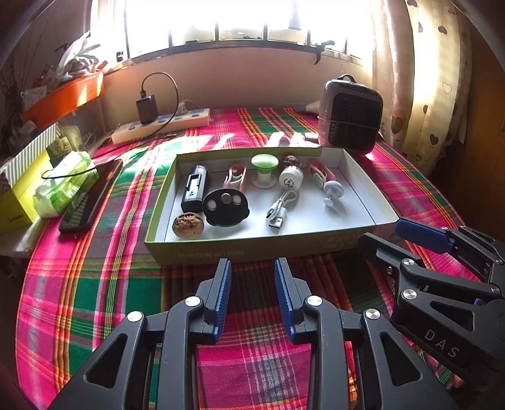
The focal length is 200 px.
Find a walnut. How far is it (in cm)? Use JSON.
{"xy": [188, 225], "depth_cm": 16.5}
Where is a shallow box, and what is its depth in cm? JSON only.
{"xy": [262, 249], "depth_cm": 15.3}
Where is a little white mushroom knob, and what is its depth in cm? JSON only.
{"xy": [333, 191], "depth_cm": 21.4}
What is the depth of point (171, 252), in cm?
14.6
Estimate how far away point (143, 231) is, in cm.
18.9
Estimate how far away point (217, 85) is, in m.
0.471
